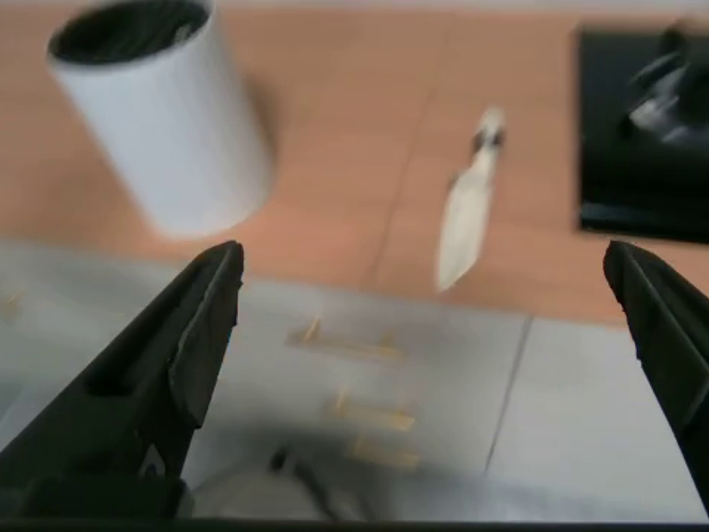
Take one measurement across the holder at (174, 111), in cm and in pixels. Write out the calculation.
True size ≈ 14.6 cm
Opposite edges: (100, 146), (242, 80)
Apparent size = √((242 − 100)² + (146 − 80)²) = 157 px
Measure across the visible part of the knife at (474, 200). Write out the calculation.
True size ≈ 4.3 cm
Opposite edges: (448, 195), (490, 204)
Apparent size = √((490 − 448)² + (204 − 195)²) = 43 px
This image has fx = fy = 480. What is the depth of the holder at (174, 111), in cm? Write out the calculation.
Distance = focal length × true size / apparent size = 480 × 14.6 / 157 = 44.6 cm
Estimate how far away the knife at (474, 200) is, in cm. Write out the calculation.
Distance = focal length × true size / apparent size = 480 × 4.3 / 43 = 48.0 cm
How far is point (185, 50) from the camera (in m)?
0.409
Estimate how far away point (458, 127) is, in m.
0.556
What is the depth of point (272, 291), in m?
0.518
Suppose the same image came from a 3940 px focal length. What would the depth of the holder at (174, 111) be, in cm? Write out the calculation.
Distance = focal length × true size / apparent size = 3940 × 14.6 / 157 = 366.4 cm
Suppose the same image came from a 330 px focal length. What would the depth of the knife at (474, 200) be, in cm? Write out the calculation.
Distance = focal length × true size / apparent size = 330 × 4.3 / 43 = 33.0 cm
